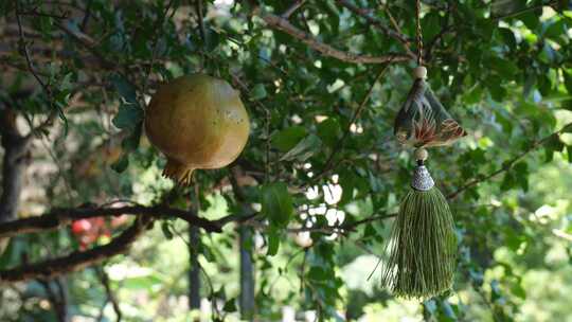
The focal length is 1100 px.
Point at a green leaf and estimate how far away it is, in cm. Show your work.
Pixel: (276, 203)
Edge pixels: (271, 183), (283, 227)
Size in pixels = √((283 - 271)² + (227 - 183)²) = 46 px
Physical size ≈ 4.0 cm
Depth = focal length × physical size / size in pixels = 1100 × 4.0 / 46 = 95.7 cm
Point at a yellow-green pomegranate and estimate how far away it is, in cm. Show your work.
Pixel: (196, 124)
Edge pixels: (163, 174), (227, 83)
Size in pixels = √((227 - 163)² + (174 - 83)²) = 111 px
Physical size ≈ 9.3 cm
Depth = focal length × physical size / size in pixels = 1100 × 9.3 / 111 = 92.2 cm
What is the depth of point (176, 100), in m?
0.91
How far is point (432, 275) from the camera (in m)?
0.99
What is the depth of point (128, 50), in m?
1.23
